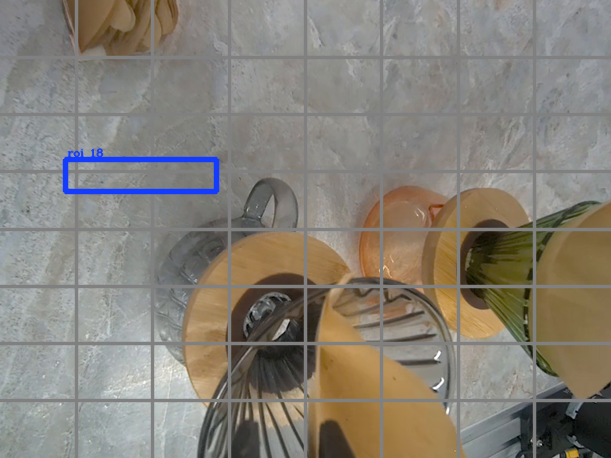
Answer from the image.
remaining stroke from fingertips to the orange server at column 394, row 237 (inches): 9.5
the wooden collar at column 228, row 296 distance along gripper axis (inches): 3.6
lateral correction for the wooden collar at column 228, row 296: left
